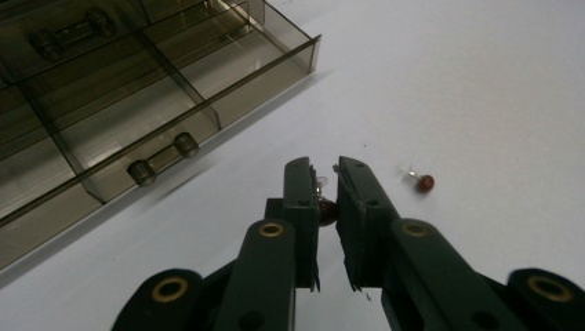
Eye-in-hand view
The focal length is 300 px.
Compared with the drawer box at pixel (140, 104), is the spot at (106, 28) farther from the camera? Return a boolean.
false
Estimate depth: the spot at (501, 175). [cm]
18.4 centimeters
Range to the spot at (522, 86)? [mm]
221 millimeters
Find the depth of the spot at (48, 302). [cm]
13.5 centimeters
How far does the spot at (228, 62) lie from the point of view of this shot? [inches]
8.1 inches
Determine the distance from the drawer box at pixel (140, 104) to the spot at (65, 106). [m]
0.039 meters
